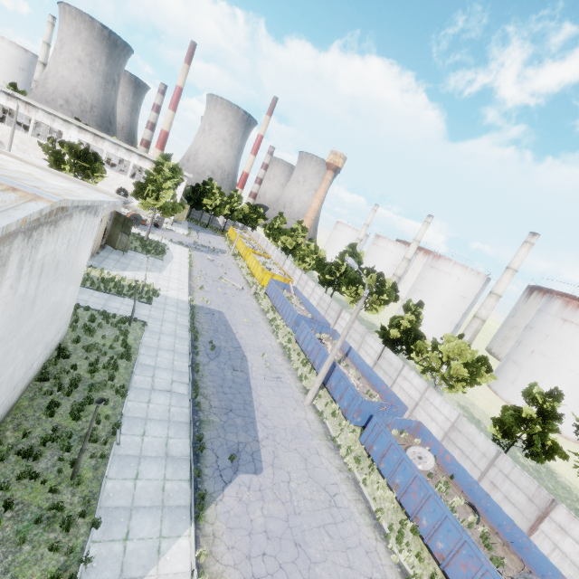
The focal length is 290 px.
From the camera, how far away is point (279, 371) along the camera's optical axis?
74.3 ft

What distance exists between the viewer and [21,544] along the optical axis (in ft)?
25.6

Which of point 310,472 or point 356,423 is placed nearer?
point 310,472

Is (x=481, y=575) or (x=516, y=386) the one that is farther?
(x=516, y=386)

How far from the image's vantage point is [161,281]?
94.5ft

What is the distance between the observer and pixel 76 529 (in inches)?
342

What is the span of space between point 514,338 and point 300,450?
88320mm

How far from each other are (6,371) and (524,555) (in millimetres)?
22763

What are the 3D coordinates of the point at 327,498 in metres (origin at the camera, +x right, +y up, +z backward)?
(1.81, -9.87, -13.65)

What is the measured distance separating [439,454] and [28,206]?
22750mm

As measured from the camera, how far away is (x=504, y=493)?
55.8 ft

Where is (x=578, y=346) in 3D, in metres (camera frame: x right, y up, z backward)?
(38.60, -7.67, -38.66)

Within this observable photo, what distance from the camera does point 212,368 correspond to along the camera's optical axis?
62.8 ft

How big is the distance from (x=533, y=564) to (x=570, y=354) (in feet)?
123

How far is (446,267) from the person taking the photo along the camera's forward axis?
5978 centimetres

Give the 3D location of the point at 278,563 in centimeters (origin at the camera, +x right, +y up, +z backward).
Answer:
(-40, -967, -1023)

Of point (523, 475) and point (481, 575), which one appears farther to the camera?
point (523, 475)

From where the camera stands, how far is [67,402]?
1240 cm

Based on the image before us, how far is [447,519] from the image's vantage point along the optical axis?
13.0 m

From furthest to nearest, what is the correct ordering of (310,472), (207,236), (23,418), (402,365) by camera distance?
(207,236)
(402,365)
(310,472)
(23,418)

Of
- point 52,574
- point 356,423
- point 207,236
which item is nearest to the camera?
point 52,574

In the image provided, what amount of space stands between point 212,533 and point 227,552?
787 millimetres

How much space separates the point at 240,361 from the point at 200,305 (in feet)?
28.7
